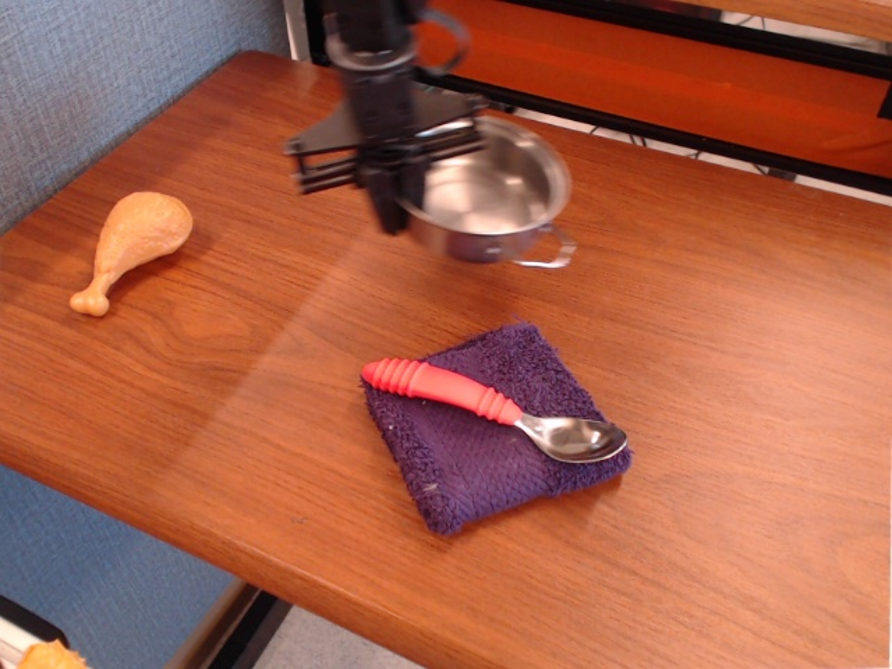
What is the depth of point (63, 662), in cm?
24.4
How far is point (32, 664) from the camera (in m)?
0.24
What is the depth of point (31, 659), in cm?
24.4
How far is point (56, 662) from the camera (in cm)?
24.4
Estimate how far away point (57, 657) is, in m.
0.24
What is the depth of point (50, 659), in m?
0.24
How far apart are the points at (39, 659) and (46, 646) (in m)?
0.004
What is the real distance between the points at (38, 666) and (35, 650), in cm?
0.5
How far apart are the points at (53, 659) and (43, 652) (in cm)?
0.4
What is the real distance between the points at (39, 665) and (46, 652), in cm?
0.4
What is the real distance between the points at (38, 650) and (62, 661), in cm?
0.9
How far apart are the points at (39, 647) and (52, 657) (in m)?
0.005
